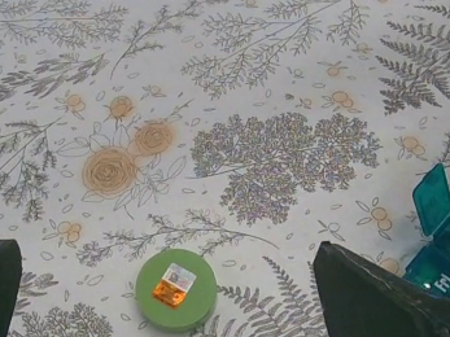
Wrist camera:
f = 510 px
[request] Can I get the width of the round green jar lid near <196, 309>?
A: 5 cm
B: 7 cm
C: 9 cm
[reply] A
